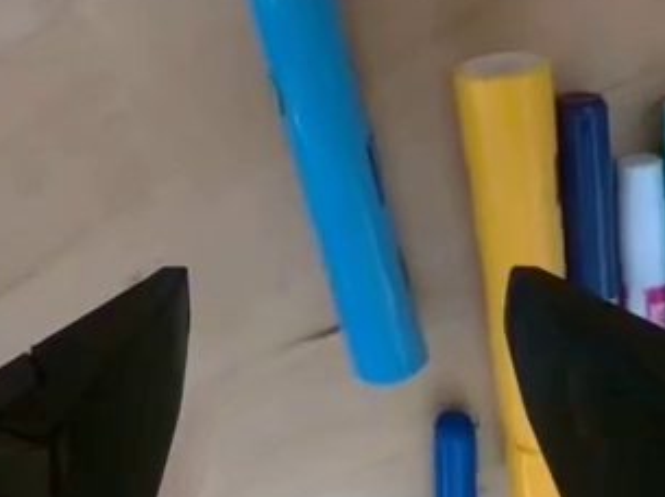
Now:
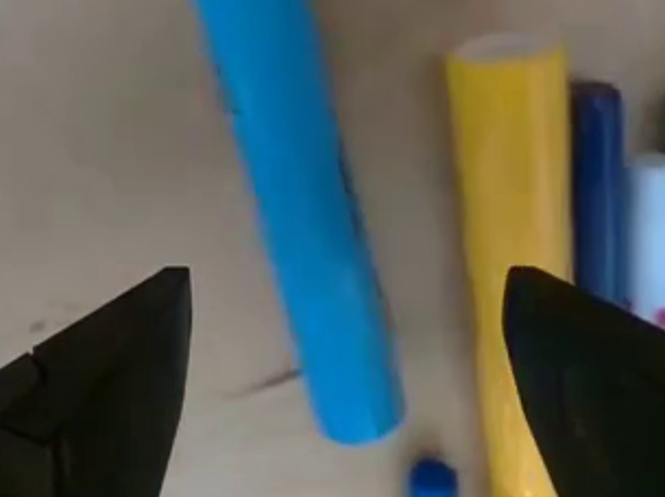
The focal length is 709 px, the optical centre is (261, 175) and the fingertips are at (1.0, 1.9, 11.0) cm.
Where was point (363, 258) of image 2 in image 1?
[389, 237]
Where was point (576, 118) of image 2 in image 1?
[567, 123]
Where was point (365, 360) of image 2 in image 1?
[393, 318]
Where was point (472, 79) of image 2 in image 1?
[472, 91]
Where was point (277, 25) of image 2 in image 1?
[317, 45]
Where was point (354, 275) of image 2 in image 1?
[382, 251]
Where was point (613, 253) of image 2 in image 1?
[605, 238]
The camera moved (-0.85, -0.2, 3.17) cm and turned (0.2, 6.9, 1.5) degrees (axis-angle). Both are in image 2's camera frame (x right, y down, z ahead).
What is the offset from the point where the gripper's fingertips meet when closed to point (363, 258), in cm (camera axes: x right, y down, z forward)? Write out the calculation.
In image 1: (389, 237)
Lens distortion: small
With the camera's turn undone = (389, 237) rotated by (-0.2, -6.9, -1.5) degrees = (304, 236)
Disparity in x = 304 − 363 = -59 px
Pixels from centre = 304 − 261 = 43 px
Depth = (focal length × move right − pixels from centre × move ahead) / disparity = (709 × (-0.85) − 43 × 3.17) / (-59) = (-602.65 − 136.31) / (-59) = -738.96 / (-59) = 12.5 cm
Right of the camera = (x − centre x) × depth / focal length = (363 − 261) × 12.5 / 709 = 1.8 cm
Down from the camera = (y − centre y) × depth / focal length = (258 − 175) × 12.5 / 709 = 1.5 cm
From the fingertips = (right, down, depth) − fingertips = (1.8, 1.5, 12.5) − (1.0, 1.9, 11.0) = (0.8, -0.4, 1.5) cm
Between the fingers? no
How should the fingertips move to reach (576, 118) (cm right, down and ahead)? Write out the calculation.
In image 1: (567, 123)
Lens distortion: small
With the camera's turn undone = (567, 123) rotated by (-0.2, -6.9, -1.5) degrees = (469, 121)
Disparity in x = 469 − 576 = -107 px
Pixels from centre = 469 − 261 = 208 px
Depth = (focal length × move right − pixels from centre × move ahead) / disparity = (709 × (-0.85) − 208 × 3.17) / (-107) = (-602.65 − 659.36) / (-107) = -1262.01 / (-107) = 11.8 cm
Right of the camera = (x − centre x) × depth / focal length = (576 − 261) × 11.8 / 709 = 5.2 cm
Down from the camera = (y − centre y) × depth / focal length = (118 − 175) × 11.8 / 709 = -0.9 cm
From the fingertips = (right, down, depth) − fingertips = (5.2, -0.9, 11.8) − (1.0, 1.9, 11.0) = (4.2, -2.8, 0.8) cm
Between the fingers? no
